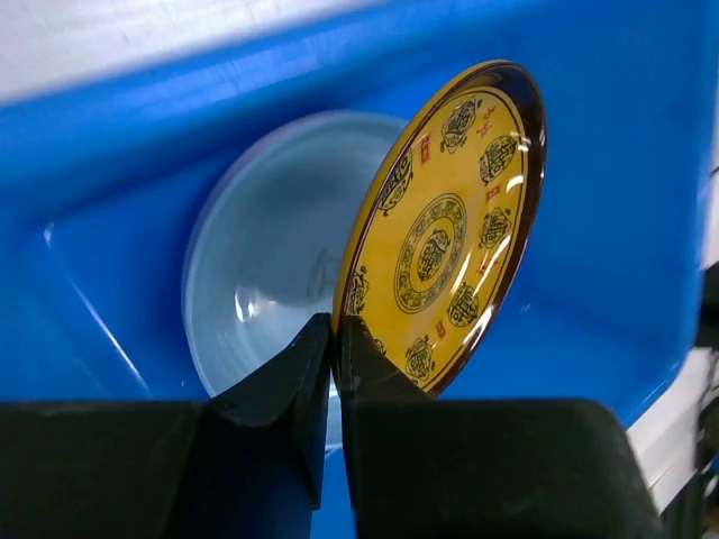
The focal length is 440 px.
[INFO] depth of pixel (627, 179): 30 centimeters.
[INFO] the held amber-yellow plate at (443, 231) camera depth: 19 centimeters.
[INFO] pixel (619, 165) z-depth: 30 centimeters.
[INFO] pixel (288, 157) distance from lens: 21 centimeters.
